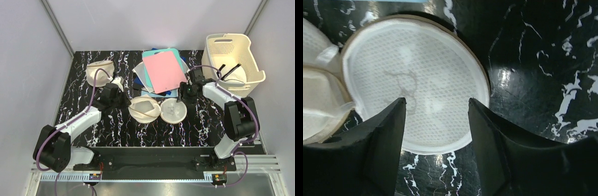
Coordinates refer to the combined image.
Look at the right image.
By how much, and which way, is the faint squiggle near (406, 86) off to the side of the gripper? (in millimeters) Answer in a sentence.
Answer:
The lateral offset of the faint squiggle near (406, 86) from the gripper fingertips is 31 mm to the left.
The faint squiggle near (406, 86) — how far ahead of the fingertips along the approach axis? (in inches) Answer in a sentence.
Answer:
The remaining forward travel before the fingers are even with the faint squiggle near (406, 86) is 1.8 in.
